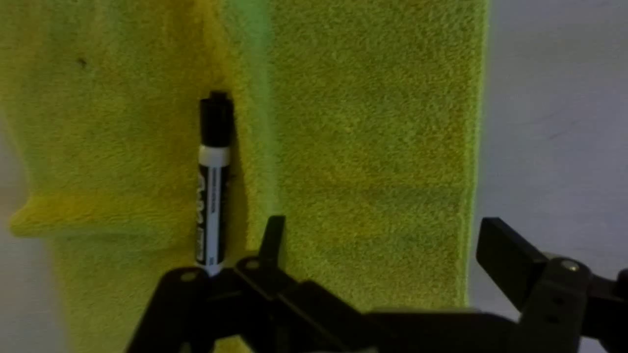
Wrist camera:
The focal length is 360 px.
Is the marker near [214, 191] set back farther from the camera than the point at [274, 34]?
Yes.

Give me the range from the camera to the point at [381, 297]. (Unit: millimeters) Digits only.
214

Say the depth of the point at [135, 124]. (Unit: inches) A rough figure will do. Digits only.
9

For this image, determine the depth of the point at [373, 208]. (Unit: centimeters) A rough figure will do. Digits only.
20

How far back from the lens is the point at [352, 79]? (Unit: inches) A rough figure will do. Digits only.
7

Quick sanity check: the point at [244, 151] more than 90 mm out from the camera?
Yes.

